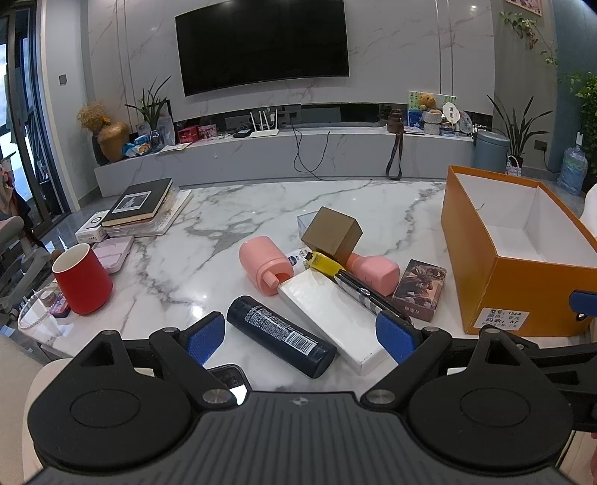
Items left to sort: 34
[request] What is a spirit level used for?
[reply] It is used to check whether a surface is level or upright.
[request] If you measured from the camera, would the long white box at (332,317) or the brown cube-shaped box at (332,233) be closer?
[reply] The long white box.
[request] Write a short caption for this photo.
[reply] A robot gripper faces a cluttered marble-patterned table in a living room.
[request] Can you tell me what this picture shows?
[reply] A robot's black gripper with blue tips is in front of a marble-patterned table holding bottles, boxes, books and a red cup, with a large TV on the wall behind.
[request] The object at (369,295) or the marble table at (261,209): which one is farther away from the camera?
[reply] The marble table.
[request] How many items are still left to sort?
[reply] 34 items
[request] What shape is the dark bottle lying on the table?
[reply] It is a long cylinder.
